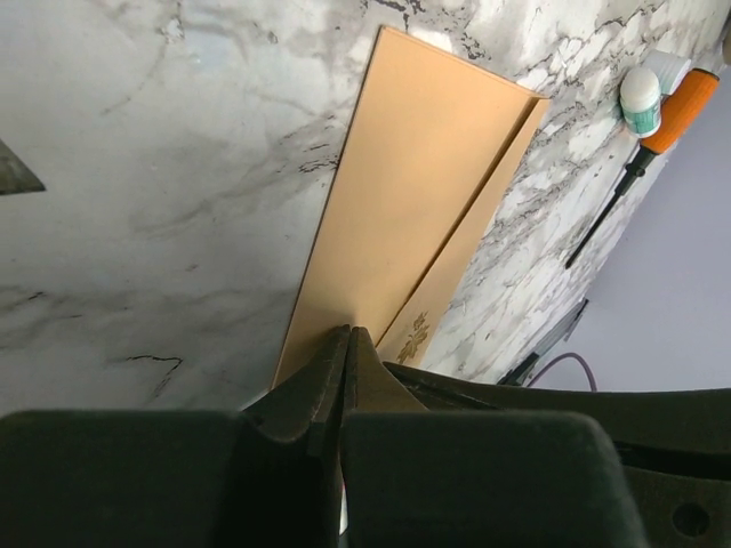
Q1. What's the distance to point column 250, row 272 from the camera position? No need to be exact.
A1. 103 mm, roughly.

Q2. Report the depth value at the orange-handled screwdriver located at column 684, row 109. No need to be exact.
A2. The depth is 348 mm.

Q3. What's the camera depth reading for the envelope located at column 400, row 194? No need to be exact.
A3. Its depth is about 133 mm.

